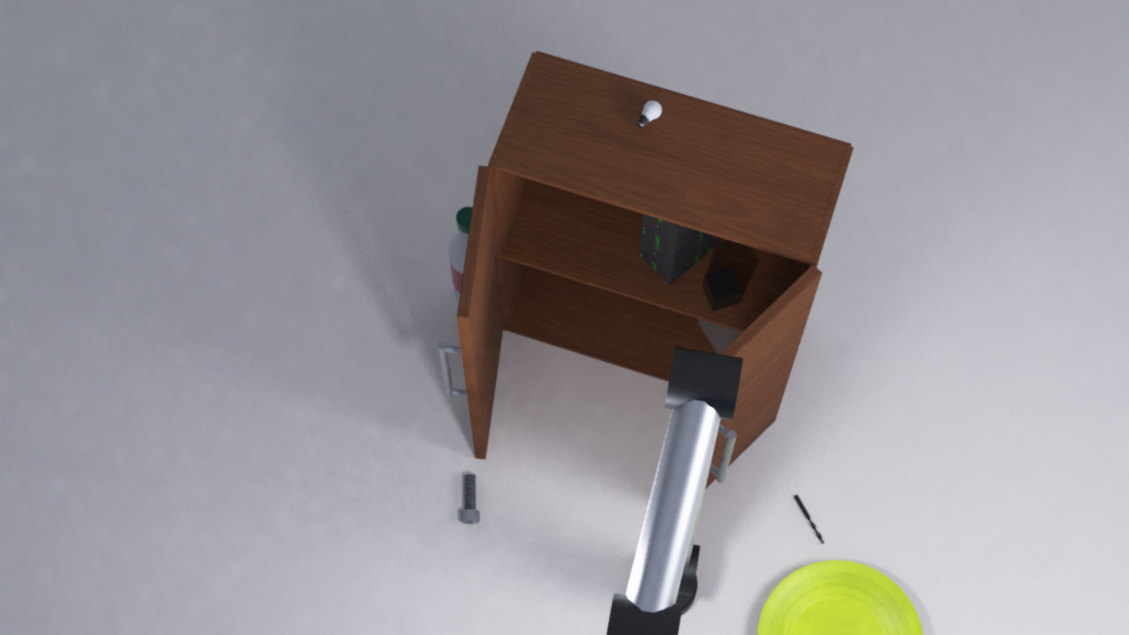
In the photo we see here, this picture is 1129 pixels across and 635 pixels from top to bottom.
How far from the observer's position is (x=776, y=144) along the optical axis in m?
2.143

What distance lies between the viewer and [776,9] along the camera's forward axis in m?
2.786

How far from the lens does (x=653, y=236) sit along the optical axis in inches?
89.36

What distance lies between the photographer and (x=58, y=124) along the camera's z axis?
2711 mm

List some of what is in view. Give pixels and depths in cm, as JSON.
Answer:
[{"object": "cube", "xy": [722, 288], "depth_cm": 230.1}, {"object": "bolt", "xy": [470, 501], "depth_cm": 247.9}]

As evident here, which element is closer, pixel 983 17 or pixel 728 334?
pixel 728 334

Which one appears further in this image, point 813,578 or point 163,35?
point 163,35

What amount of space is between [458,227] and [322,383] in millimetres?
319

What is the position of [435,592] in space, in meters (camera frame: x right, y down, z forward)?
(-0.168, 0.357, 2.451)

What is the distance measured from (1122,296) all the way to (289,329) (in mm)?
1149

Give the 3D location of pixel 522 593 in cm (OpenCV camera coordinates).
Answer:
(-5.5, 35.8, 245.1)

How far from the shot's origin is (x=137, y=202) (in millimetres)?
2664

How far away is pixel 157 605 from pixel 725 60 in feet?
3.636

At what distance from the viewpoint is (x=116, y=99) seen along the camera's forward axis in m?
2.726

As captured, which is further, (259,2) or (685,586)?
(259,2)

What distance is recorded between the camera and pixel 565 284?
2609 millimetres

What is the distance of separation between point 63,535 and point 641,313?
0.823m

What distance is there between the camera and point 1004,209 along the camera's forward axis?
266.2cm
